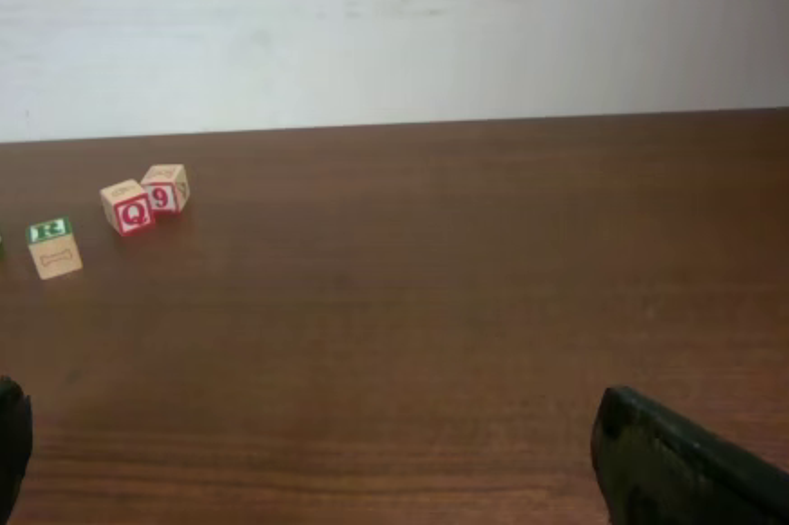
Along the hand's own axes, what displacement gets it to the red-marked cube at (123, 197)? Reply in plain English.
Using the gripper's own axes, the move from the fingertips to the red-marked cube at (123, 197) is 147 mm left, 118 mm down and 344 mm forward.
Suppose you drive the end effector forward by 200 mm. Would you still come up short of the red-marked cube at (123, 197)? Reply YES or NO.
YES.
